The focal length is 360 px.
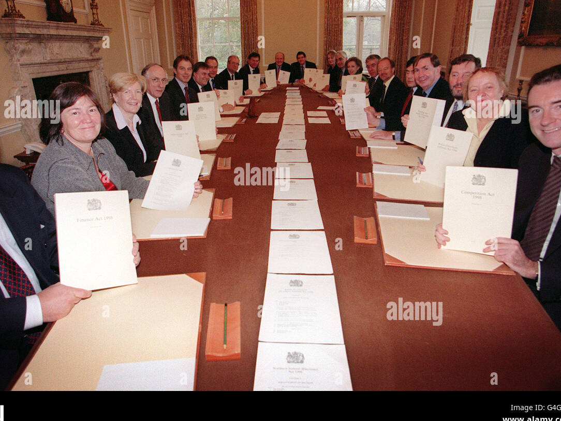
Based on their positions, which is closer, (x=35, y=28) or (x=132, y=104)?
(x=132, y=104)

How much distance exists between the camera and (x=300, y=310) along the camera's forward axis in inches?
40.0

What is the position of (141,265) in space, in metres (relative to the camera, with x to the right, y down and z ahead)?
(-0.50, 0.20, 1.25)

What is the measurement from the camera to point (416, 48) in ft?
28.2

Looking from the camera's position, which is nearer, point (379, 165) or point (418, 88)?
point (379, 165)

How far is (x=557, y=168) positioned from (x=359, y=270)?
0.91 meters

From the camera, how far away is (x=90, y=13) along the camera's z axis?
5576mm

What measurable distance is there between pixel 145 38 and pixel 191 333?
27.9 feet

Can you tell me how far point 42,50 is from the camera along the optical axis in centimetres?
441

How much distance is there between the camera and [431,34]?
7462 millimetres

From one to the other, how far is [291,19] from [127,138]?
7.88 m

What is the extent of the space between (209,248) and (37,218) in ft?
2.11

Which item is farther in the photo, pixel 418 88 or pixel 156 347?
pixel 418 88

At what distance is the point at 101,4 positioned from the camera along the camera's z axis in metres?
5.98

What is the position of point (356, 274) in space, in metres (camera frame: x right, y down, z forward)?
(0.25, 0.21, 1.21)

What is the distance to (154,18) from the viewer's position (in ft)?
27.0

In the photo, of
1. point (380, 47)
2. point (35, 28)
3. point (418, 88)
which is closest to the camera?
point (418, 88)

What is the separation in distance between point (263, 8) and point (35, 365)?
967 cm

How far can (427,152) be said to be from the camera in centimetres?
196

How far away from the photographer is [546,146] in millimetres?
1484

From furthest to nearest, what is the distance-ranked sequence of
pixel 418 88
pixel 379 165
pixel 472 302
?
pixel 418 88 > pixel 379 165 > pixel 472 302

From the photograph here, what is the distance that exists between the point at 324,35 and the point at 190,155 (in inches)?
318

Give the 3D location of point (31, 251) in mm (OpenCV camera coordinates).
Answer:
(-882, 147, 1221)
